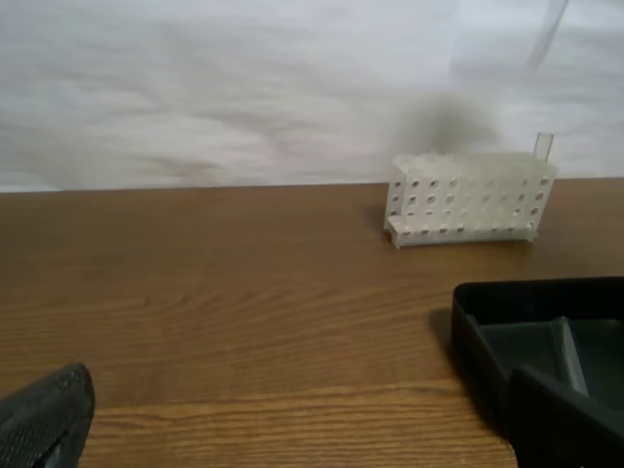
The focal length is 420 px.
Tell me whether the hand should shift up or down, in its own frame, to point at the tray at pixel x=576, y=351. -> down
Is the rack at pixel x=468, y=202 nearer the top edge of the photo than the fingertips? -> yes
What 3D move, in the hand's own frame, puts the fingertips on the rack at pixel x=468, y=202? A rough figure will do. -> right by 17 centimeters, then down by 11 centimeters, then forward by 39 centimeters
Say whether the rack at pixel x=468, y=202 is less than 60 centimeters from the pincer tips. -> yes
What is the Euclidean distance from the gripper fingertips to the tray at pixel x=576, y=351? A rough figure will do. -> 35 centimeters
